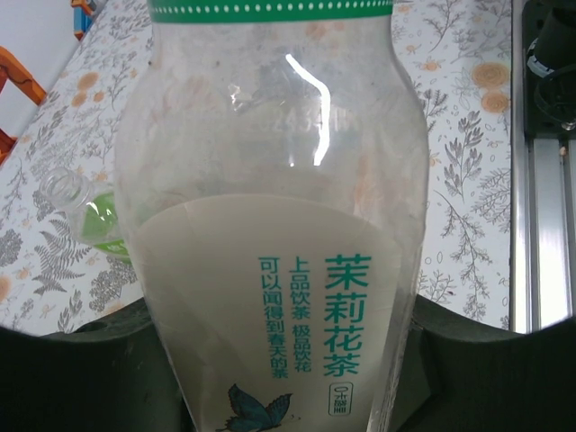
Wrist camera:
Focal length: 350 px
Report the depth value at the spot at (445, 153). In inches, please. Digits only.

14.8

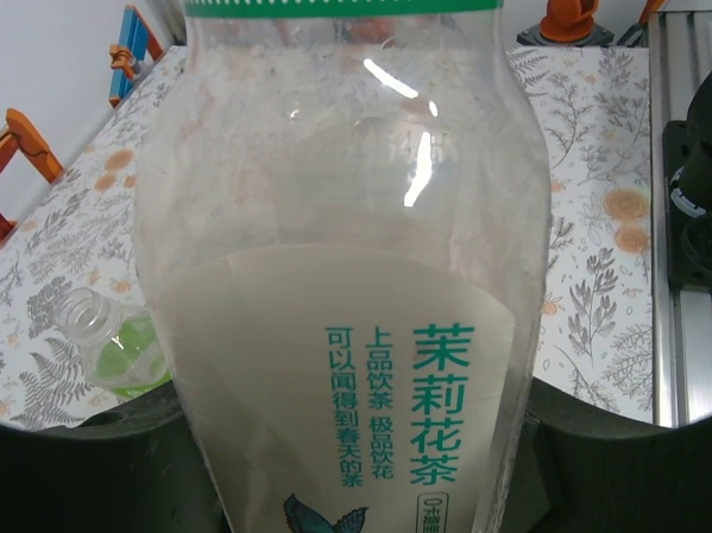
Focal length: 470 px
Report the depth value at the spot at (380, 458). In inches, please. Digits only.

2.7

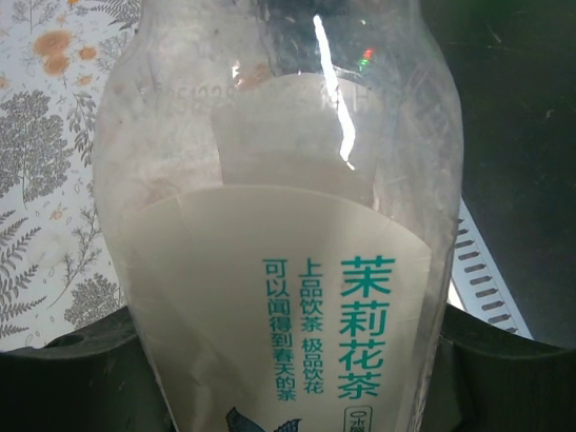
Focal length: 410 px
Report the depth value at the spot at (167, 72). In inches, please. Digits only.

2.4

